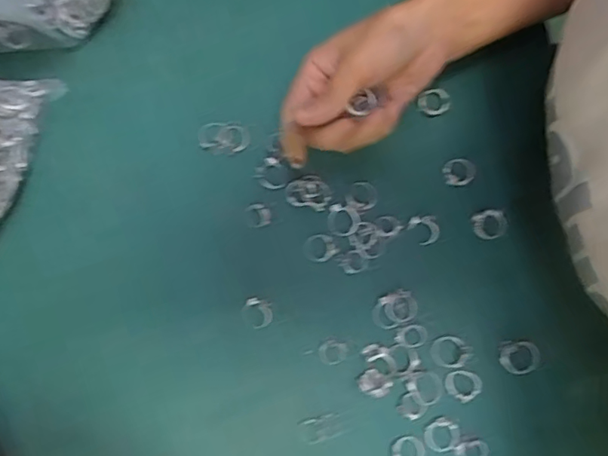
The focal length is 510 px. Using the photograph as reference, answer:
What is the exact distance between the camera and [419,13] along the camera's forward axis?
12.57 inches

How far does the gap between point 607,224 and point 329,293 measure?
0.189m

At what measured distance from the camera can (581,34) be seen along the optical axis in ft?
0.916

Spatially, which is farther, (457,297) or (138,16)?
(138,16)

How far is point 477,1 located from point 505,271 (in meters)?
0.194

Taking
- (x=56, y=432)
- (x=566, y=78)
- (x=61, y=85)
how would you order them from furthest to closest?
(x=61, y=85) → (x=56, y=432) → (x=566, y=78)

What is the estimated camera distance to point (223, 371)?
38.3 centimetres

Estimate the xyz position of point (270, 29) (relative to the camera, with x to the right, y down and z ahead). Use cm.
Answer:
(-2.9, -17.1, 43.2)

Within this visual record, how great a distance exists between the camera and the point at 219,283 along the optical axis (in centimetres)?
39.7

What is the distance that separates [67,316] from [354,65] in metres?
0.284

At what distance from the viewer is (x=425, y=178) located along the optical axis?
0.394 metres

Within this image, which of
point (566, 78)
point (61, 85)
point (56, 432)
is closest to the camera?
point (566, 78)

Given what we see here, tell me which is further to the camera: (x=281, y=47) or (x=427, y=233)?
(x=281, y=47)

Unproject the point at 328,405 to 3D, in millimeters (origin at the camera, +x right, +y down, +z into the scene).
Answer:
(18, 129, 370)

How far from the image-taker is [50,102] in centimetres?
40.5

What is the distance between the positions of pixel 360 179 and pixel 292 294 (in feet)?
0.337

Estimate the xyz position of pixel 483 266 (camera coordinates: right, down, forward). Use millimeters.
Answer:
(135, 29, 387)

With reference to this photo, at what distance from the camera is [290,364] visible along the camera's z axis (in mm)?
378

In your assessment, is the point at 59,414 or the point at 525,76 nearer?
the point at 59,414

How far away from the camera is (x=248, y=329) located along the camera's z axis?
1.265 feet

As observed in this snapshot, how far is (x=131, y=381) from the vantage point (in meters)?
0.385

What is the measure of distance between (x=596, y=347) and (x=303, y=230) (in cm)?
22.9

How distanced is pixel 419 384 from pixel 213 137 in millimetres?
241
